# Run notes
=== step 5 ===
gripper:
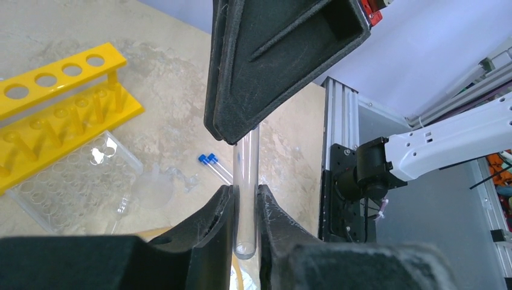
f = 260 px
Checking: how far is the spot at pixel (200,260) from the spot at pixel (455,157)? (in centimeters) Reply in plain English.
A straight line from the spot at pixel (200,260) to the spot at pixel (455,157) would be 39.5 centimetres long.
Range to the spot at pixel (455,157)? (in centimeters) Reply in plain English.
From the lens, the spot at pixel (455,157) is about 34.4 centimetres away.
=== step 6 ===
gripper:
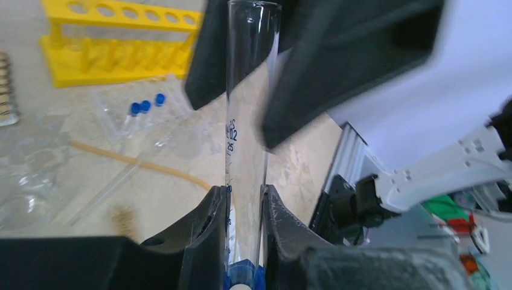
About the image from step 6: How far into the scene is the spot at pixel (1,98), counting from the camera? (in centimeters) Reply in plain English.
The spot at pixel (1,98) sits 30.7 centimetres from the camera.
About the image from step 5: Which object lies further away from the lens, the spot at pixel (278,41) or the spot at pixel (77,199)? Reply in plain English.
Between the spot at pixel (278,41) and the spot at pixel (77,199), the greater distance from the camera belongs to the spot at pixel (77,199).
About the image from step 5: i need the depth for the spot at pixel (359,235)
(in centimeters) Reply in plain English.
The camera is separated from the spot at pixel (359,235) by 49.9 centimetres.
